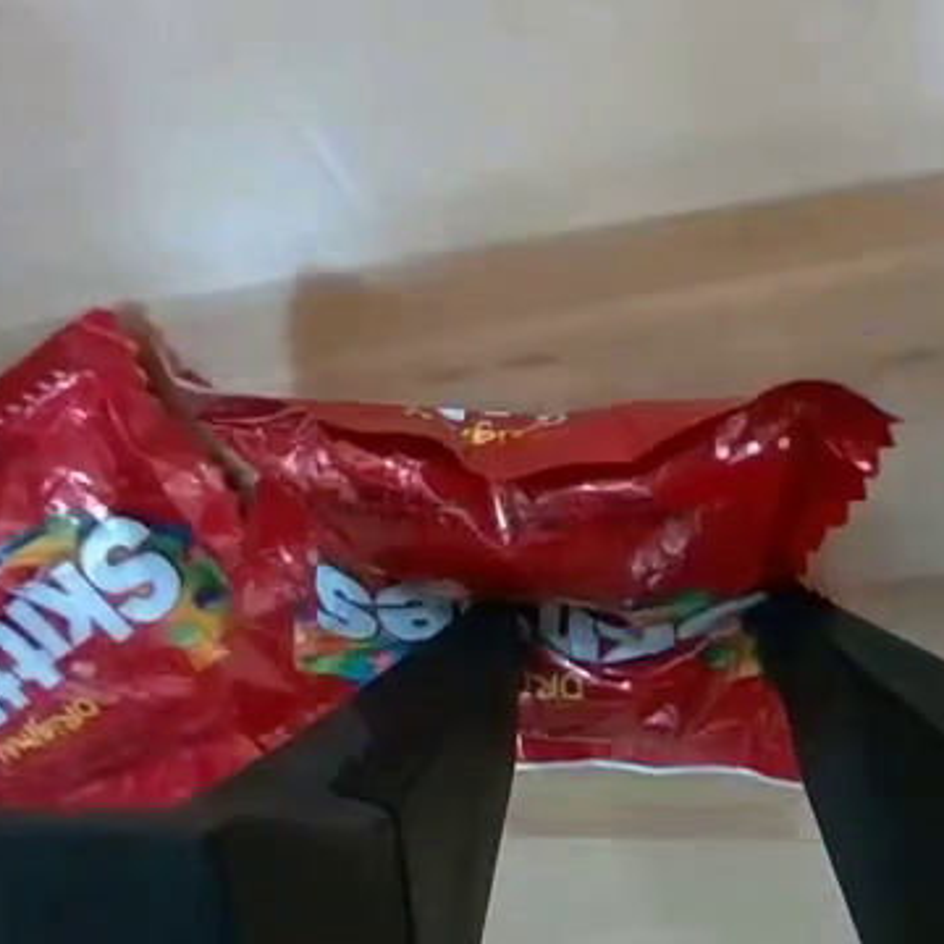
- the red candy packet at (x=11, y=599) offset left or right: left: 0.09 meters
